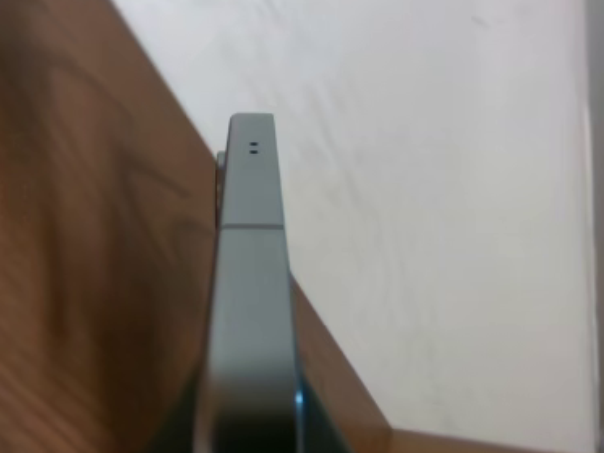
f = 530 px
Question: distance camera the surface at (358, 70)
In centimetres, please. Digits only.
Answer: 45

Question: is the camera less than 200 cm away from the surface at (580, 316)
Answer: Yes

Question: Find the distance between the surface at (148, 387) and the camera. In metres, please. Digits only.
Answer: 0.49

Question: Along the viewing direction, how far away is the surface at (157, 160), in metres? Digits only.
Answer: 0.50

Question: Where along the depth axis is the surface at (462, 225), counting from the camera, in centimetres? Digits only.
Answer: 58

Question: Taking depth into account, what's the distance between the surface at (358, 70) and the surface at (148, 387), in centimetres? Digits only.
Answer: 34

